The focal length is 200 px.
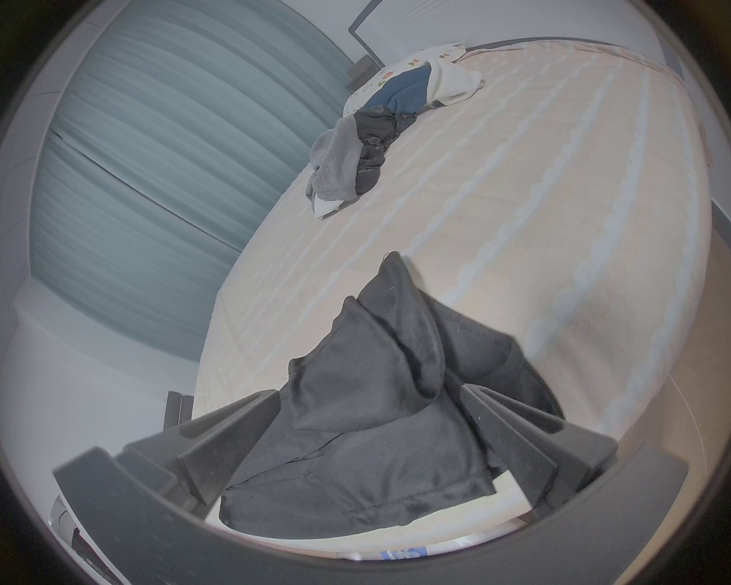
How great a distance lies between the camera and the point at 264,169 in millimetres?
1192

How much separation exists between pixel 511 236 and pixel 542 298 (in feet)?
0.203

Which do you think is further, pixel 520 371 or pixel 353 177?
pixel 353 177

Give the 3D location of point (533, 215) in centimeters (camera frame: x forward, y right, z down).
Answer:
(13.6, 15.1, -6.9)

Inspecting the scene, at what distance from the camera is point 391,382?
14.9 centimetres

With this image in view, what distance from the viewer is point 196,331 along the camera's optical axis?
1.690 m

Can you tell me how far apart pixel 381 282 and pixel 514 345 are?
0.135 m

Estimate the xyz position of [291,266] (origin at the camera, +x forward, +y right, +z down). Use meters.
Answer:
(0.429, -0.166, -0.059)

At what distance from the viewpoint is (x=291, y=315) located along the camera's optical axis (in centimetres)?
33.8

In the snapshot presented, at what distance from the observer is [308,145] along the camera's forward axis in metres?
1.203

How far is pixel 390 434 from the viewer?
0.441ft

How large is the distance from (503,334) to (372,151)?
42.0cm

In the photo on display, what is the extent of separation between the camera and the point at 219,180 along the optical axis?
3.594 ft

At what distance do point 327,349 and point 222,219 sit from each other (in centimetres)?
161.4

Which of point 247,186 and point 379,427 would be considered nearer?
point 379,427

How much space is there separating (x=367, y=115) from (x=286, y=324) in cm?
46.5

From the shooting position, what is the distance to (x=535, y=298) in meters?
0.116

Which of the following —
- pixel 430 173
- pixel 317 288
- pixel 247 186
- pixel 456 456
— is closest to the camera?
pixel 456 456

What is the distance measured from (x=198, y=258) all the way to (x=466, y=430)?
1945 mm

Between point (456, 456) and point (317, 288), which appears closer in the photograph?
point (456, 456)

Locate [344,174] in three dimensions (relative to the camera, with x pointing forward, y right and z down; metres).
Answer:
(0.326, -0.038, -0.216)

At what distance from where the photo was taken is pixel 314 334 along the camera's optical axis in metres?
0.269

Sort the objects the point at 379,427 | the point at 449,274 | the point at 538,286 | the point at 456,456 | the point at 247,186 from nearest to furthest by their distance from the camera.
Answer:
the point at 456,456, the point at 538,286, the point at 379,427, the point at 449,274, the point at 247,186
